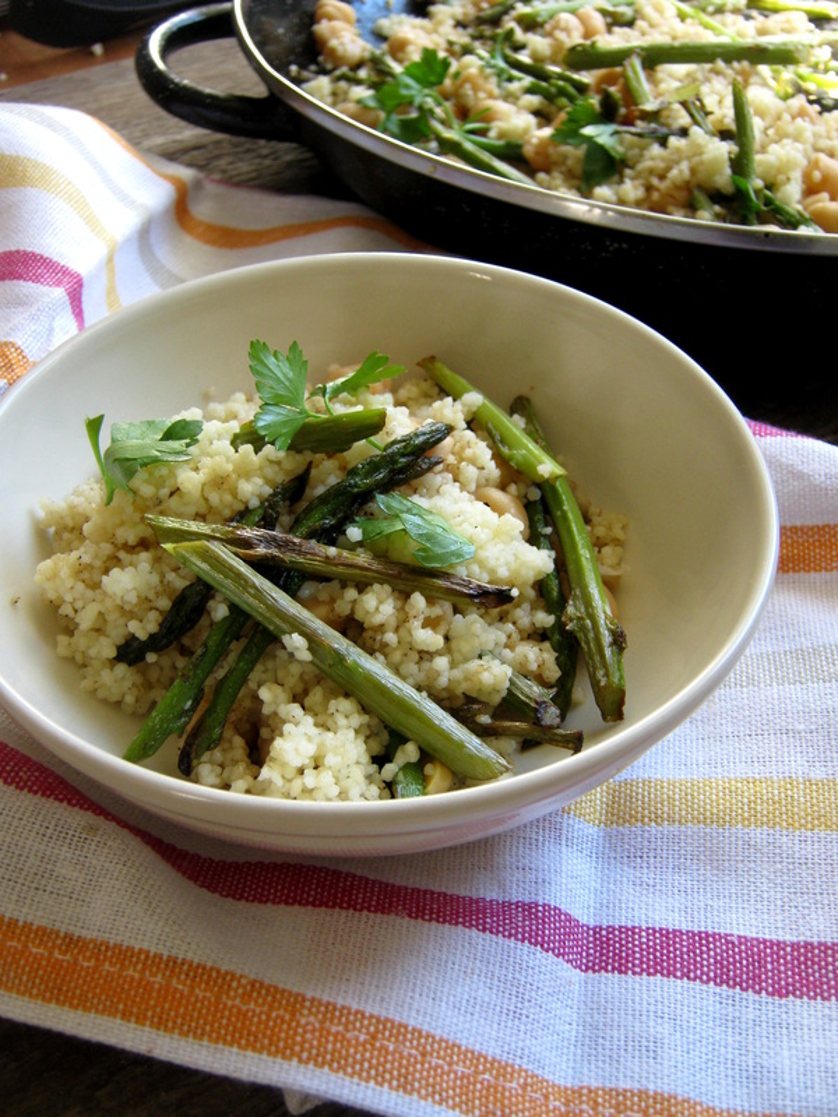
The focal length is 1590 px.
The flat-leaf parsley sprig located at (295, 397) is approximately 28mm in width.
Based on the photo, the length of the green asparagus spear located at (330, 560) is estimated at 78mm.
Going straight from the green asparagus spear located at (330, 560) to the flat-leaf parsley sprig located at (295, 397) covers 43mm.
